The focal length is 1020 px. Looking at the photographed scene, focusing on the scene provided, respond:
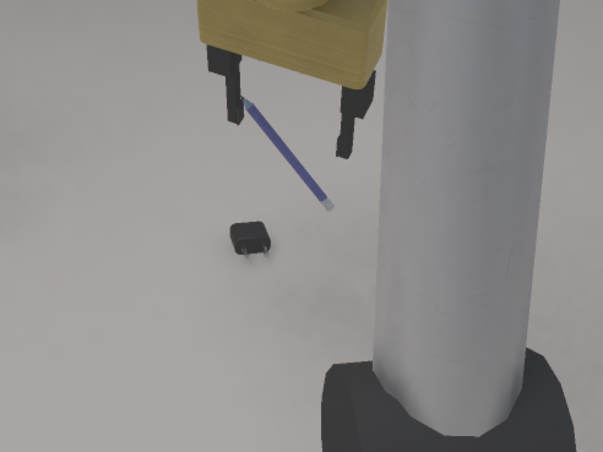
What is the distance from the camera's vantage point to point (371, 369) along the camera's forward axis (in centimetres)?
46.5

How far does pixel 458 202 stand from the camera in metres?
0.401

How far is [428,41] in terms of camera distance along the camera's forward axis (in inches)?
15.16

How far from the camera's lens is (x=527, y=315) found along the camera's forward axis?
17.36 inches

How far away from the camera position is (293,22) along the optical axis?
70.0cm

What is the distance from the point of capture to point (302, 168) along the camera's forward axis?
853 millimetres

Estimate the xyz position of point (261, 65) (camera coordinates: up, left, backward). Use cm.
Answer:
(22.0, 5.4, -140.0)

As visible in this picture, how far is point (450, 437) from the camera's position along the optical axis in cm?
43.8

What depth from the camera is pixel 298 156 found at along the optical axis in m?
1.170

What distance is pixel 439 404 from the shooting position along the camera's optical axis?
1.426 ft
